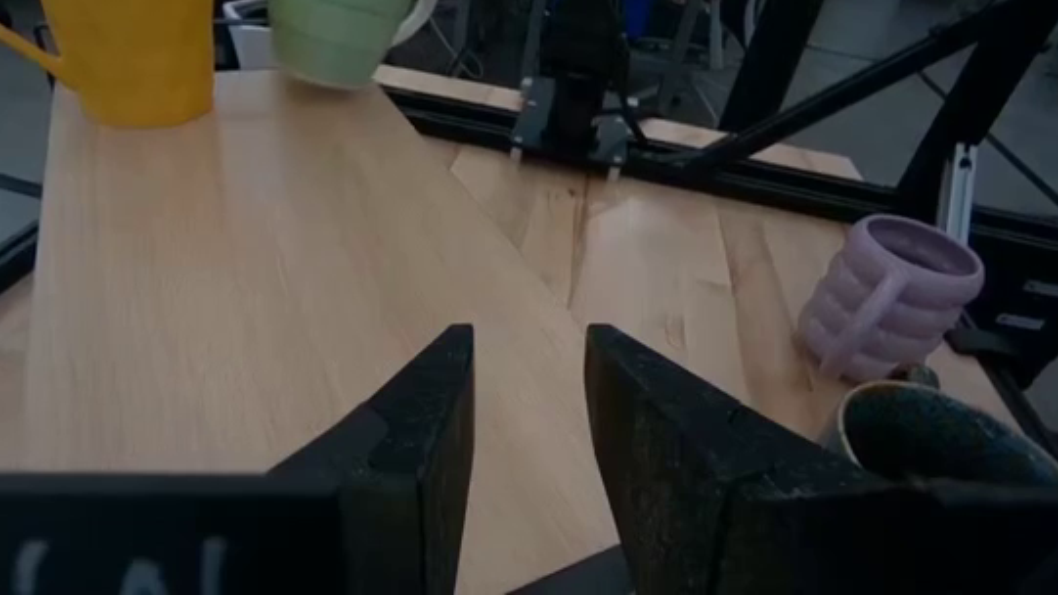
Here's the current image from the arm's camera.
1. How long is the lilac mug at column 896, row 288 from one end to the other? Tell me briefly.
Measured end to end, the lilac mug at column 896, row 288 is approximately 12.6 centimeters.
